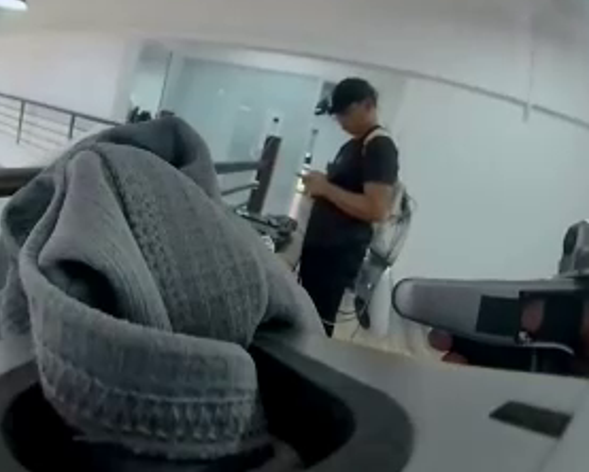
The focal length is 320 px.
**So how far away from us is the point at (26,156) in this picture? Report lengths in meters. Answer in JSON.**
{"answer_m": 3.81}

**How far into the scene is the point at (137,32), counting from the camera? Report lengths in meters. Answer in JSON.**
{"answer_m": 3.14}

**Find the depth of the point at (402,190). Report lengths in meters. Answer in JSON.**
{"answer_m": 1.57}

